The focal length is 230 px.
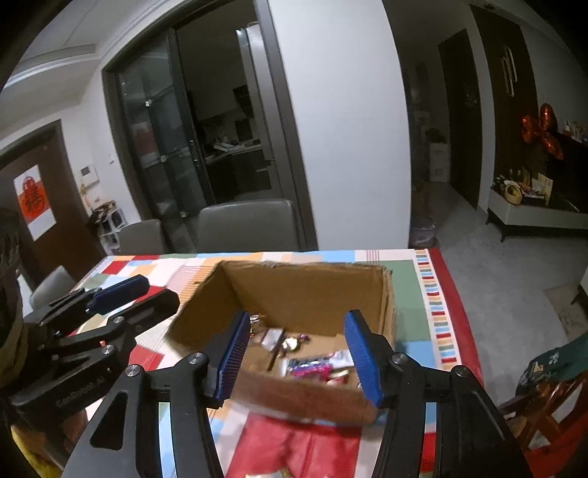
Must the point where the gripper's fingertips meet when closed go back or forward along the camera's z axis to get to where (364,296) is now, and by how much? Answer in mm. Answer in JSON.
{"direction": "forward", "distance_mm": 145}

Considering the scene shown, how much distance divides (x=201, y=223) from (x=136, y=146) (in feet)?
4.908

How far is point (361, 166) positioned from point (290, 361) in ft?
3.571

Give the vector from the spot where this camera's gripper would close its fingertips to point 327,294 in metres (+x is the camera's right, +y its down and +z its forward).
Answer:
(0.039, 0.017, 0.161)

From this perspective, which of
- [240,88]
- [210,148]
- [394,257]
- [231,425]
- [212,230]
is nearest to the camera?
[231,425]

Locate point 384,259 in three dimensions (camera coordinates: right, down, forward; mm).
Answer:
(199, 13, 491)

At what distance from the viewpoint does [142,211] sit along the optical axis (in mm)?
1701

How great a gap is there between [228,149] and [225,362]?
368.1cm

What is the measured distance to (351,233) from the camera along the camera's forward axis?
4.548 feet

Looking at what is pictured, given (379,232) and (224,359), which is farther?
(379,232)

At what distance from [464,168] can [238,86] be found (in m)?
3.344

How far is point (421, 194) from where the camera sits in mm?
1610

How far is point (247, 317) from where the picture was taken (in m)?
0.117

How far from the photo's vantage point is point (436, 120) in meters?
2.438

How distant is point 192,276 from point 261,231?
240 mm

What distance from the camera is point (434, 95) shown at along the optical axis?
220.2 centimetres

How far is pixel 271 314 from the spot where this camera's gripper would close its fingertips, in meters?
0.235

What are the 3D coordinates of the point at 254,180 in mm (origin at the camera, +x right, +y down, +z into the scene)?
(-678, -1145, 3411)

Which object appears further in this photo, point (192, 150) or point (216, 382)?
point (192, 150)

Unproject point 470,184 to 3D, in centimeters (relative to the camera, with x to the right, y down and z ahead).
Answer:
(205.0, -81.4, 202.5)

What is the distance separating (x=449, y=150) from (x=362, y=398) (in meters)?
3.455

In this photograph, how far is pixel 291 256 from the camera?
566 millimetres

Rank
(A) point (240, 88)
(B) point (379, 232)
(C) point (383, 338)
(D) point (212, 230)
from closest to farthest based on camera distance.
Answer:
(C) point (383, 338), (D) point (212, 230), (B) point (379, 232), (A) point (240, 88)

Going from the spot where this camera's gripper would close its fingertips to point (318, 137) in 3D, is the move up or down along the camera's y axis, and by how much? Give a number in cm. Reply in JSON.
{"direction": "up", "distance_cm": 64.7}

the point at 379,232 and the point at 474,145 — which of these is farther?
the point at 474,145

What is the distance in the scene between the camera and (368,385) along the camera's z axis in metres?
0.076

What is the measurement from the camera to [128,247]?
83.9 cm
